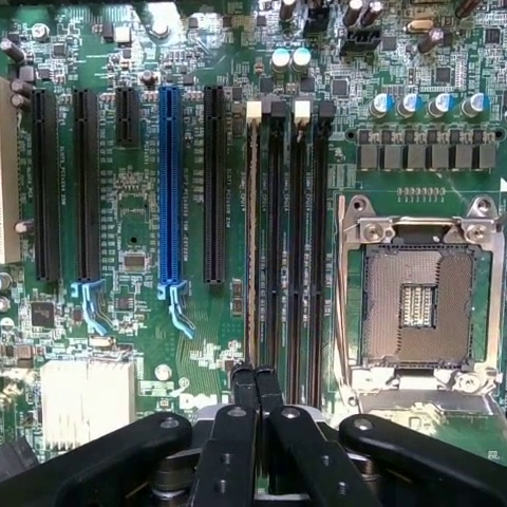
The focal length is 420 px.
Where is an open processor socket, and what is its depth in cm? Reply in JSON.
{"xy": [419, 306], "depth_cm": 19.5}
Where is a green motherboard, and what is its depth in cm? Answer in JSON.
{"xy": [135, 211], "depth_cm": 20.1}
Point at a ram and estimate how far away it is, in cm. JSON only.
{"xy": [252, 233], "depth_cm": 19.5}
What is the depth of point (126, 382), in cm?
20.0
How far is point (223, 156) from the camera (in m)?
0.19
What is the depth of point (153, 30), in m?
0.19
